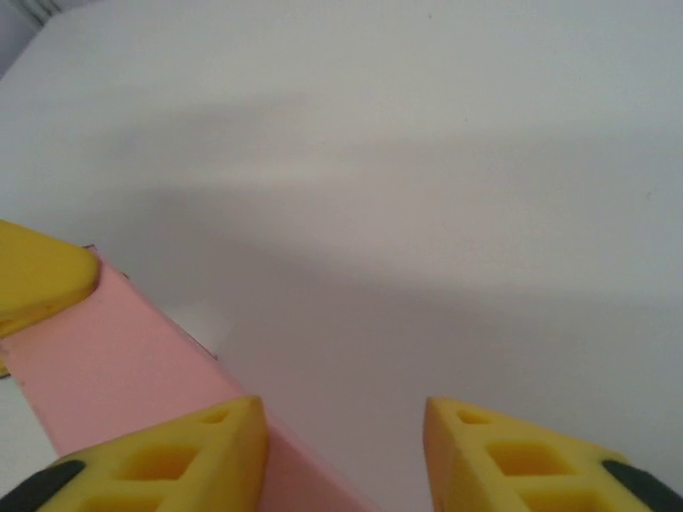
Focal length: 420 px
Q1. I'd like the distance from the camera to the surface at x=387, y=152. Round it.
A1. approximately 10 inches

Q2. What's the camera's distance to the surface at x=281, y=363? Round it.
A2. approximately 8 inches

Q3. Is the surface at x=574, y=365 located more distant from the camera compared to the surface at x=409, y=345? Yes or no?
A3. no

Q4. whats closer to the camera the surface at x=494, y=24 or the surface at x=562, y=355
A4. the surface at x=562, y=355

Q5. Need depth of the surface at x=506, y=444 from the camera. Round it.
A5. approximately 3 inches

